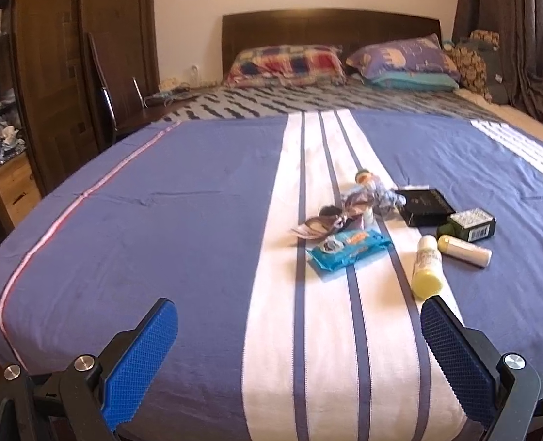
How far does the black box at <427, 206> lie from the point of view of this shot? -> Approximately 36.7 cm.
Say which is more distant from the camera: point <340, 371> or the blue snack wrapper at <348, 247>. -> The blue snack wrapper at <348, 247>.
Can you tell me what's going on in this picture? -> A two-fingered gripper with blue pads reaches over a bed with a blue and white striped cover, where a blue packet, a pale bottle, a small tube, dark boxes and some crumpled items lie in front of pillows and a dark headboard.
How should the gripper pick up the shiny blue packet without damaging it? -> Pinch it gently by an edge
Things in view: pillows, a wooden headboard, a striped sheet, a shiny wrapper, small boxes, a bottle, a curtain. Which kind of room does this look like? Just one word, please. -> Bedroom
